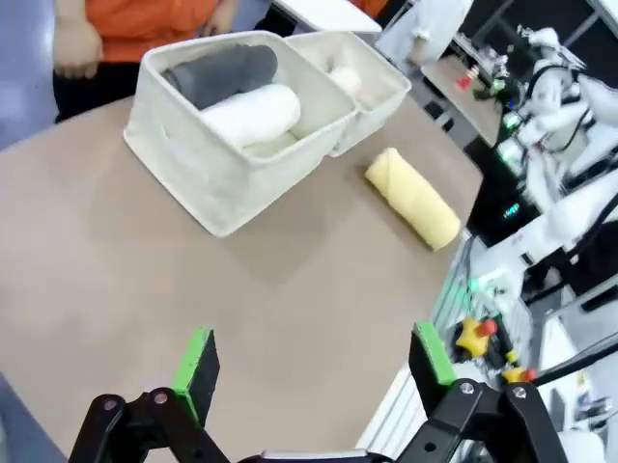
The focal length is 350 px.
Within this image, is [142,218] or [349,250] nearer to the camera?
[142,218]

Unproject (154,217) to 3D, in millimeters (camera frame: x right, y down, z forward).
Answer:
(-191, -25, 408)

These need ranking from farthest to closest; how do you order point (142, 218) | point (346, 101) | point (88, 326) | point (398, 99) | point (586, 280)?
point (586, 280)
point (398, 99)
point (346, 101)
point (142, 218)
point (88, 326)

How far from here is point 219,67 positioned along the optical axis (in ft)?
1.430

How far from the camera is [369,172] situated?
65.4 centimetres

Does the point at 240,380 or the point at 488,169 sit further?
the point at 488,169

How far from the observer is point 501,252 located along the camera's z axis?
0.926 meters

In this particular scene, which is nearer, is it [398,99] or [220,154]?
[220,154]

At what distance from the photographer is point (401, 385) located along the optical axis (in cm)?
65.1

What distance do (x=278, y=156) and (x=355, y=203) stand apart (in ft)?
0.910

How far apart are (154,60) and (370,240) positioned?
1.417 feet

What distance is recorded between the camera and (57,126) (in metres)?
0.387

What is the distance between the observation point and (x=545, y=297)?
2.260 metres

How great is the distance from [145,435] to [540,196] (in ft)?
7.369

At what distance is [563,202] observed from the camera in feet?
2.445

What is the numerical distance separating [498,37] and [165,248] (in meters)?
4.518

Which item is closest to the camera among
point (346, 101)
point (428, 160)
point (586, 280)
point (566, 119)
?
point (346, 101)

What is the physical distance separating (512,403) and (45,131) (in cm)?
55.2

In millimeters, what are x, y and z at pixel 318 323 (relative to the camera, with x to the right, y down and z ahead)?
(13, 114, 452)

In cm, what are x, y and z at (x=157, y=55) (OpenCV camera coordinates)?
(-18.4, -22.3, 36.1)

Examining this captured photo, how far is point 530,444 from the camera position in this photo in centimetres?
6.6

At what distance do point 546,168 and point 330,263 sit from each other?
2428 millimetres

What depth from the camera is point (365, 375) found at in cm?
44.7
